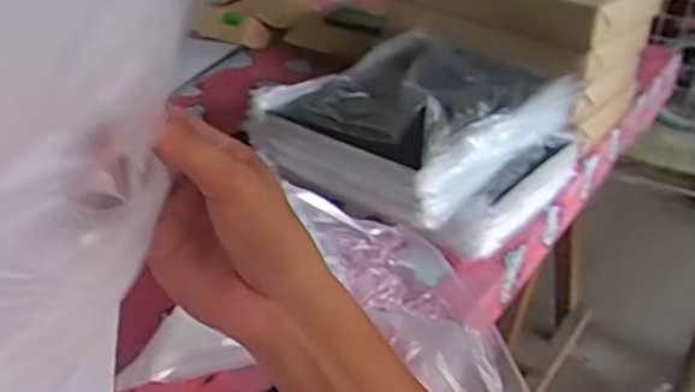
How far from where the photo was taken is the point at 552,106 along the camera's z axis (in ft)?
3.357

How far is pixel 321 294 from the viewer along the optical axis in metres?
0.329

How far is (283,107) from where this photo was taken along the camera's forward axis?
37.63 inches

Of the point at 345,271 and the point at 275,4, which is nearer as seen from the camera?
the point at 345,271

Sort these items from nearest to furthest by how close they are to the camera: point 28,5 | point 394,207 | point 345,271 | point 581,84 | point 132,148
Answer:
point 28,5 < point 132,148 < point 345,271 < point 394,207 < point 581,84

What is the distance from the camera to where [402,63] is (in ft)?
3.547

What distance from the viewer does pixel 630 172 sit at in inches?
95.12

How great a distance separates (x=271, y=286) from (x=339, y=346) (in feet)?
0.158

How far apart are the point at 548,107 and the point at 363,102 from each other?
0.278 m

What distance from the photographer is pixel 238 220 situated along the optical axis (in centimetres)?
31.2

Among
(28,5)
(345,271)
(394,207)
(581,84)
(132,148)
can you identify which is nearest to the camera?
(28,5)

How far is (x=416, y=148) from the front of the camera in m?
0.835

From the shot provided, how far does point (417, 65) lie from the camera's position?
1.062 meters

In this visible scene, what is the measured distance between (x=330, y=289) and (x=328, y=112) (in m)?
0.655

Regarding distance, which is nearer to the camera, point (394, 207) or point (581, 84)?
point (394, 207)

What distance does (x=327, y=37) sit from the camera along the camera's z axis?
4.711 ft

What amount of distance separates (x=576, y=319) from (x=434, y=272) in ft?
4.441

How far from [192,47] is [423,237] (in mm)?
717

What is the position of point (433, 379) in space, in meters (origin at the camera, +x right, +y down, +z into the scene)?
(0.085, 0.182, 0.682)

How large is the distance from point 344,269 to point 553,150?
0.454m

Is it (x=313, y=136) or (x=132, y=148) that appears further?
(x=313, y=136)

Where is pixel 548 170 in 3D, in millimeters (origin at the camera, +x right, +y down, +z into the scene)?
(295, -38, 1005)

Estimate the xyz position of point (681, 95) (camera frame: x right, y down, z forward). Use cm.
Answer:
(113.8, -34.3, 234.3)
